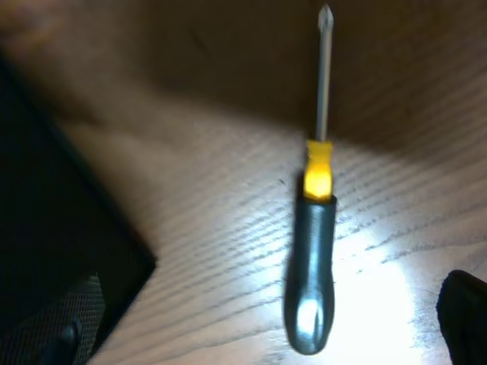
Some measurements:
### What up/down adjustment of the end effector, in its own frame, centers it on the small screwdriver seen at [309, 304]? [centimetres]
Down: 3.8 centimetres.

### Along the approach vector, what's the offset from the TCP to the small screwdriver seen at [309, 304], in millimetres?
36 millimetres.

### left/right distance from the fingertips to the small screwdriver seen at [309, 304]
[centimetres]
Right: 2.4 centimetres.

